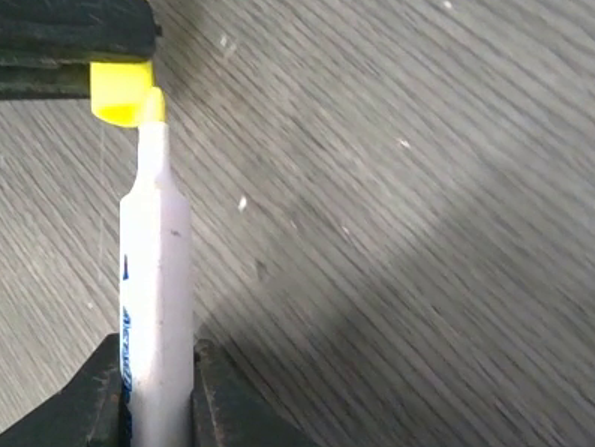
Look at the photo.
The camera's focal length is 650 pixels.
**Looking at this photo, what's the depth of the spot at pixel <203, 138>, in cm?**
~14.5 centimetres

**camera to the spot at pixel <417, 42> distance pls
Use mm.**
~120 millimetres

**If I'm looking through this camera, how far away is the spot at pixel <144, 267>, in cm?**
~10.5 centimetres

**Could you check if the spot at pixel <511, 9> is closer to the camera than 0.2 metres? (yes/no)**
Yes

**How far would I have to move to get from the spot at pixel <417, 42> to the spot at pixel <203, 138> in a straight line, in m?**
~0.050 metres

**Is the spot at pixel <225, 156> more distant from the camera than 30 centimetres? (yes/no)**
No

